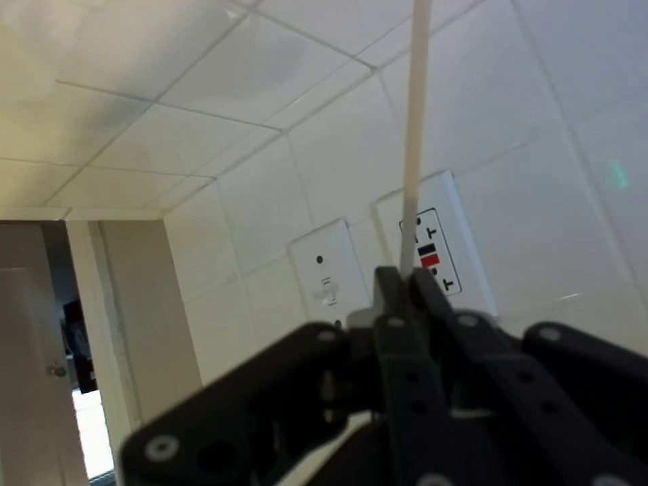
Say the depth of the stirrer @ (414, 142). Answer: 17.1 centimetres
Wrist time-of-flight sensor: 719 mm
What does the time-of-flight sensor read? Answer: 719 mm
how far away is pixel (140, 412) from the camera in this shot Answer: 66.5 centimetres
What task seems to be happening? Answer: Holding or moving a thin, pale stick
Estimate the distance that separates pixel (79, 450) and the stirrer @ (414, 142). Answer: 333.3 centimetres
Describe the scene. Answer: A dark gripper holds a thin, pale stick in front of a white tiled wall. An outlet with a black and a red button and a light switch are mounted on the wall, and the view is tilted. A door with a knob and a bright area are visible at the lower left.
